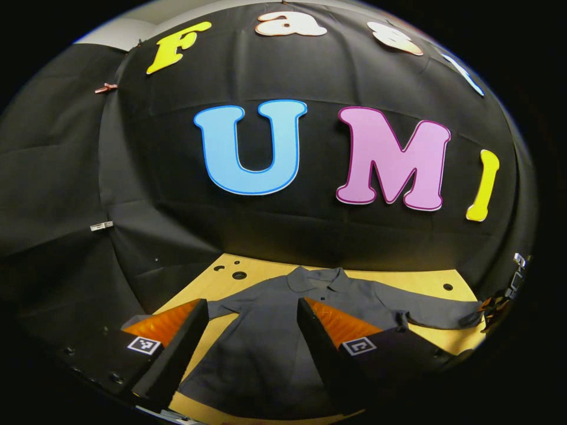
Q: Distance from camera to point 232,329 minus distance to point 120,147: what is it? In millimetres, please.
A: -138 mm
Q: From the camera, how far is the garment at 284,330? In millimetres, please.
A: 381 mm
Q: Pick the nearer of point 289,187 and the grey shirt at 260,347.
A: The grey shirt at 260,347
